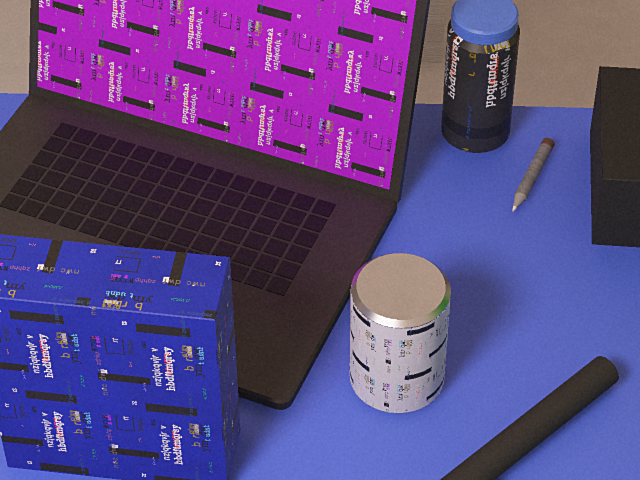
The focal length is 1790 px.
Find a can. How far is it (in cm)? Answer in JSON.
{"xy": [399, 332], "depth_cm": 130.6}
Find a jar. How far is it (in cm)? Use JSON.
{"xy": [480, 74], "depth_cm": 150.2}
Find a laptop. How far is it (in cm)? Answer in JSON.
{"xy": [223, 149], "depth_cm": 156.4}
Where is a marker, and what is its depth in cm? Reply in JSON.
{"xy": [533, 172], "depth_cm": 154.5}
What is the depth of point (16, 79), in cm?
286.5
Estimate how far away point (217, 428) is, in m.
1.276
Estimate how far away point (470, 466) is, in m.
1.316
